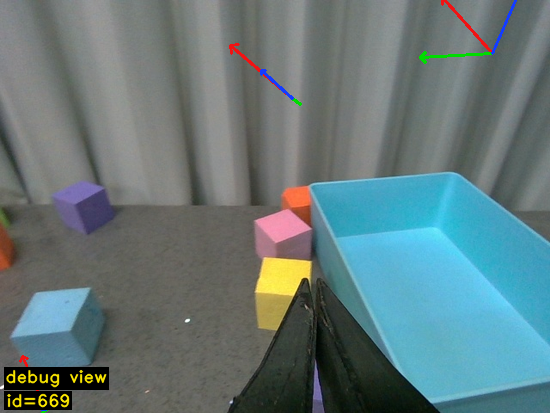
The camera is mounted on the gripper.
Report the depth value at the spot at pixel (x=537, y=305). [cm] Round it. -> About 40 cm
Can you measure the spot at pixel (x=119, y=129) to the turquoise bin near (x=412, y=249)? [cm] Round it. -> About 52 cm
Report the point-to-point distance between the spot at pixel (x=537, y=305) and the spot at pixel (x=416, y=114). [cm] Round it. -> About 35 cm
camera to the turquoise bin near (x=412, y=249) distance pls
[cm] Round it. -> About 53 cm
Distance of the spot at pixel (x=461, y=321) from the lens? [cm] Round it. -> About 42 cm
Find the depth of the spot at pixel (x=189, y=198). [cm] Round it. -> About 66 cm
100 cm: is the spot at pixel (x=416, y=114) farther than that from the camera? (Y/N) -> N
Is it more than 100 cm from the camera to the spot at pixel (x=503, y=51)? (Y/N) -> N
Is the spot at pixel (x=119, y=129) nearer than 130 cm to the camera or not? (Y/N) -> Y
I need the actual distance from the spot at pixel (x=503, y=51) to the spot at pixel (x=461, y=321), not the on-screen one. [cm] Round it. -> About 42 cm
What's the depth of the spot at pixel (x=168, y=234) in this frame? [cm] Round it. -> About 58 cm
